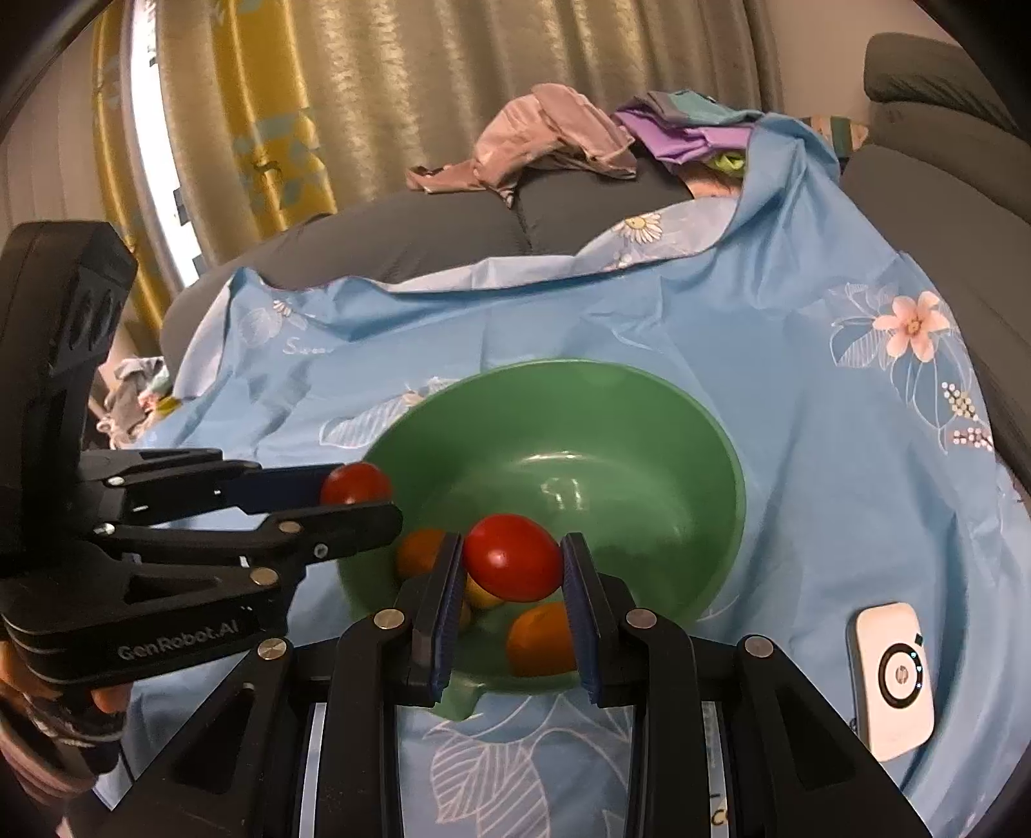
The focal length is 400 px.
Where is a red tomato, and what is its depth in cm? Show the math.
Position in the image: (513, 559)
Edges: (463, 557), (561, 557)
Size in the image = 561 - 463 = 98 px
Real size ≈ 2.8 cm
Depth = focal length × real size / size in the image = 400 × 2.8 / 98 = 11.4 cm
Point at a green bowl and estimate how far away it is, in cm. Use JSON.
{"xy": [606, 452], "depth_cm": 26.7}
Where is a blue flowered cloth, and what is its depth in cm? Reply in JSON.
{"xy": [821, 347], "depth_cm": 35.6}
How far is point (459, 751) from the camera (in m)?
0.154
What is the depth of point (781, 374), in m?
0.341
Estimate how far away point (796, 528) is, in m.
0.212
